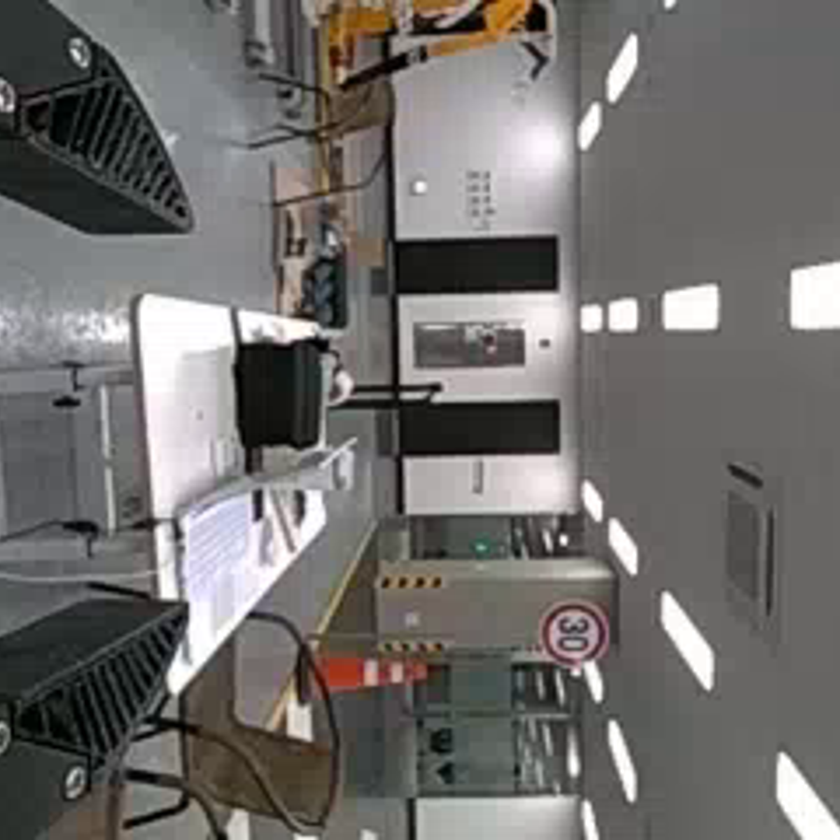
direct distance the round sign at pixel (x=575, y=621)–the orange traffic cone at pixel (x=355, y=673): 153.8 centimetres
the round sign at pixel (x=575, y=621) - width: 46.3 centimetres
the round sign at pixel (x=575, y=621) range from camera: 522.6 centimetres
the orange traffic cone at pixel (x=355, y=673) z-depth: 482.0 centimetres
